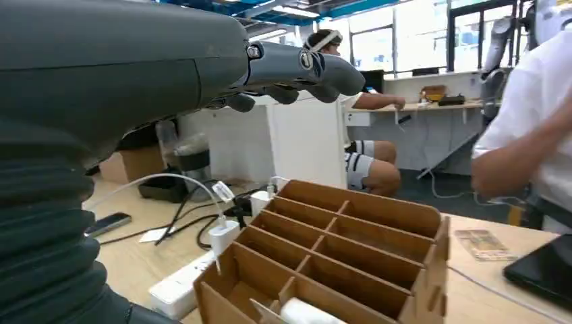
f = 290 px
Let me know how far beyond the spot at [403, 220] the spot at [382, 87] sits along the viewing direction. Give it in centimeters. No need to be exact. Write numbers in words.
One hundred ninety centimetres
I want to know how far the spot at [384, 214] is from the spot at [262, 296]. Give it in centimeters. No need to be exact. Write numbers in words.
Fifteen centimetres
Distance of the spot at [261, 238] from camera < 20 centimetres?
No
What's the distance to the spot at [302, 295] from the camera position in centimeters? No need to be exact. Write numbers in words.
Twenty-four centimetres
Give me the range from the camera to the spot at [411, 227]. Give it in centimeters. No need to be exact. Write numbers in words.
Twenty-six centimetres
